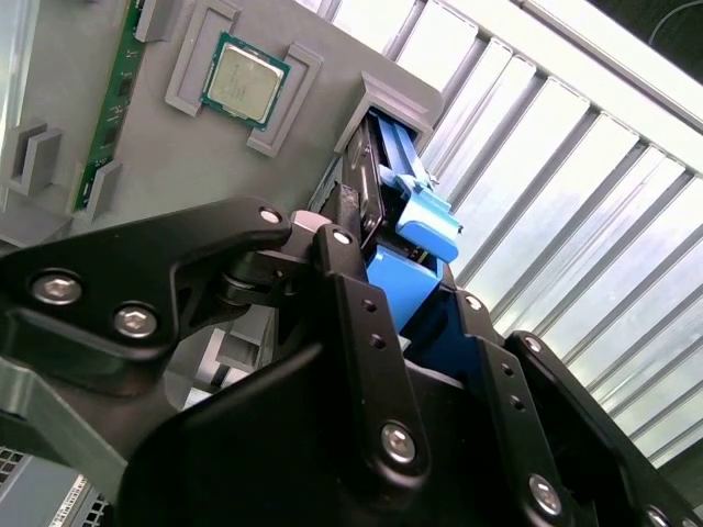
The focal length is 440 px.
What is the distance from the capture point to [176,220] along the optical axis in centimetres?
9.2

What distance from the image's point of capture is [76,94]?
240 millimetres

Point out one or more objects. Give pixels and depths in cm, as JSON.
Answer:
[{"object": "disk", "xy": [425, 227], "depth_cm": 12.9}]

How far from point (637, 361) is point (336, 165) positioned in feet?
0.95

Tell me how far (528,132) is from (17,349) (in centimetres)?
26.4

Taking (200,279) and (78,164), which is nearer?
(200,279)

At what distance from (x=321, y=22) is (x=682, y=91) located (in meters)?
0.21

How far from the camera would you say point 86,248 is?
0.246ft

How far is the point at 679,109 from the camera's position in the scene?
0.25 metres

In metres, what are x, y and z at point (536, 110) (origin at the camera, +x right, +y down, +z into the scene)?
(0.108, -0.087, 0.250)

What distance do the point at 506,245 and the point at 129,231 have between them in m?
0.26

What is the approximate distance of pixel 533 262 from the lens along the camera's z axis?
0.30 metres

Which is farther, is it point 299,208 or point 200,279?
point 299,208

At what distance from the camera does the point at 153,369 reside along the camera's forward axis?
0.07 meters

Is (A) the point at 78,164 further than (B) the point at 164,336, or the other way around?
(A) the point at 78,164

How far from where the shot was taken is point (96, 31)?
224 mm

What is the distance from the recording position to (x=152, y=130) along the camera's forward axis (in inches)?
9.79

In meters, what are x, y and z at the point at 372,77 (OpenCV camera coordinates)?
(0.012, -0.094, 0.223)
